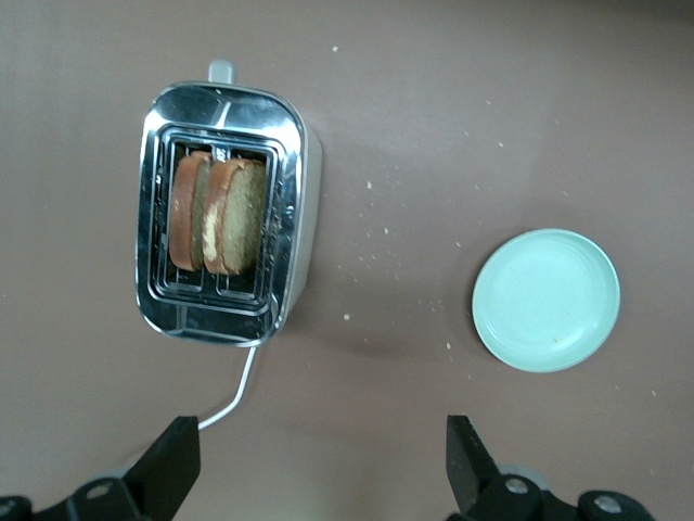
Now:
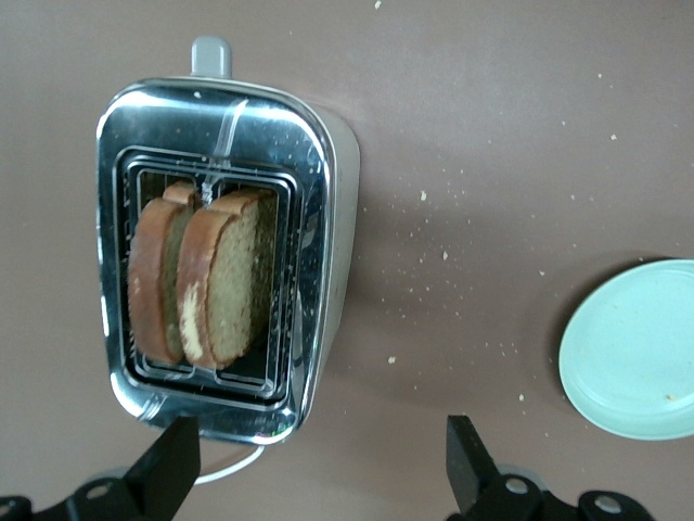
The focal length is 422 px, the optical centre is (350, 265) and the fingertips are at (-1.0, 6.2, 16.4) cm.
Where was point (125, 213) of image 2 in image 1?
[160, 169]
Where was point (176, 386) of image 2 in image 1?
[187, 300]
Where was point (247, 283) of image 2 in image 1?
[244, 220]
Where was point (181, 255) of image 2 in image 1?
[207, 185]
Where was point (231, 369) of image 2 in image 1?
[229, 286]
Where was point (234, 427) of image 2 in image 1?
[229, 329]
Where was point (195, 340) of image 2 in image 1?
[213, 244]
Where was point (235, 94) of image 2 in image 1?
[242, 92]
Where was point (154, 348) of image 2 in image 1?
[181, 253]
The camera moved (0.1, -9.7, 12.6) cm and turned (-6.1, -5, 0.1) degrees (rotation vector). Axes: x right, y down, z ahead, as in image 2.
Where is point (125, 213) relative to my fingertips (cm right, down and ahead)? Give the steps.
In image 1: (160, 169)
Lens distortion: small
With the camera's turn undone = (160, 169) rotated by (6.1, 5, -0.1) degrees = (198, 125)
Disparity in y = 125 - 213 = -88 px
Pixels from centre = 125 - 265 = -140 px
Depth = (focal length * move down - pixels from centre * move ahead) / disparity = (422 * (-9.7) - (-140) * 12.6) / (-88) = (-4093.4 - (-1764)) / (-88) = -2329.4 / (-88) = 26.5 cm
Right of the camera ~ -14.3 cm
Down from the camera ~ -3.3 cm
Offset = (right, down, depth) - fingertips = (-14.3, -3.3, 26.5) - (-1.0, 6.2, 16.4) = (-13.3, -9.5, 10.1) cm
Is that point where the fingertips would close? no
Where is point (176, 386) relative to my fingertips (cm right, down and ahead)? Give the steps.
In image 1: (187, 300)
Lens distortion: small
With the camera's turn undone = (187, 300) rotated by (6.1, 5, -0.1) degrees = (229, 255)
Disparity in y = 255 - 386 = -131 px
Pixels from centre = 255 - 265 = -10 px
Depth = (focal length * move down - pixels from centre * move ahead) / disparity = (422 * (-9.7) - (-10) * 12.6) / (-131) = (-4093.4 - (-126)) / (-131) = -3967.4 / (-131) = 30.3 cm
Right of the camera ~ -12.6 cm
Down from the camera ~ 8.8 cm
Offset = (right, down, depth) - fingertips = (-12.6, 8.8, 30.3) - (-1.0, 6.2, 16.4) = (-11.6, 2.6, 13.9) cm
Is that point where the fingertips would close? no
